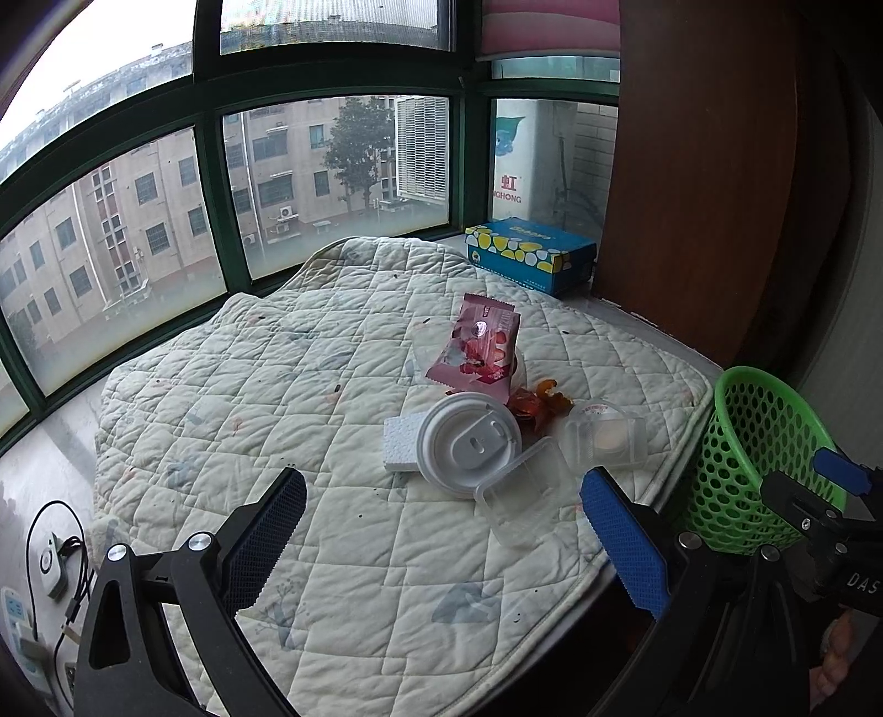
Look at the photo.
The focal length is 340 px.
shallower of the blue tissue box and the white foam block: The white foam block.
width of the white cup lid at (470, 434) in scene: 9.2 cm.
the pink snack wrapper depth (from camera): 33.4 cm.
